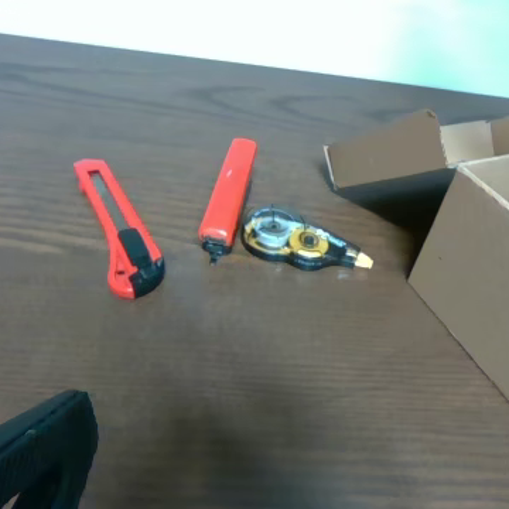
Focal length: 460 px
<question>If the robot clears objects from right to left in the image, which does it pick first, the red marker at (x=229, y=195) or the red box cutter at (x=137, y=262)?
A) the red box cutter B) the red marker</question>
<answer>B)</answer>
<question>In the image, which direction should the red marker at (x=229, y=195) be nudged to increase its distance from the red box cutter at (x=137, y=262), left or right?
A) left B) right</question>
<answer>B)</answer>
